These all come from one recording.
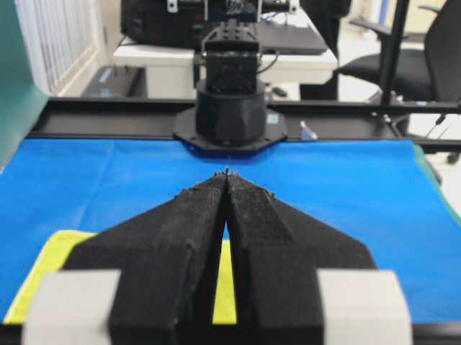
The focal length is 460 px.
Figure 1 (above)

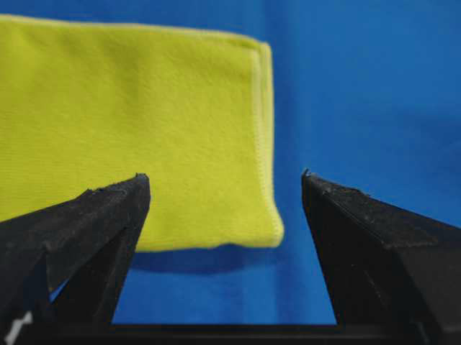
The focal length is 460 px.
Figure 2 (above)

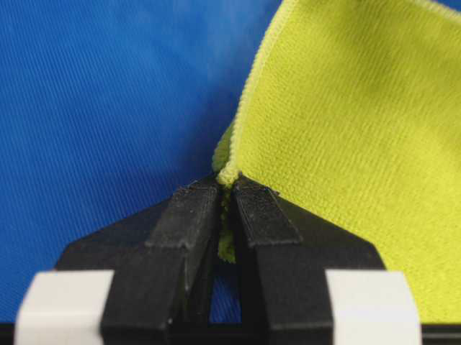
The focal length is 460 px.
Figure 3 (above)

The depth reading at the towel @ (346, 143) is 7 inches.
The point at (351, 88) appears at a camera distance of 7 inches.
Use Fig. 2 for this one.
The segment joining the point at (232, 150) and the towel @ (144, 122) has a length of 2 inches.
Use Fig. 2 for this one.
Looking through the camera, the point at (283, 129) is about 11 inches away.
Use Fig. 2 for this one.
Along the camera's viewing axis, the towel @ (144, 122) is 10 inches out.
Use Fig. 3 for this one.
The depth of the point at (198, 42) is 7 inches.
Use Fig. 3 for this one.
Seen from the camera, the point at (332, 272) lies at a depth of 3 inches.
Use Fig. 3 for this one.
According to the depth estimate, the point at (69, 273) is 3 inches from the camera.
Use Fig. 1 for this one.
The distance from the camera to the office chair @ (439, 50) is 65 inches.
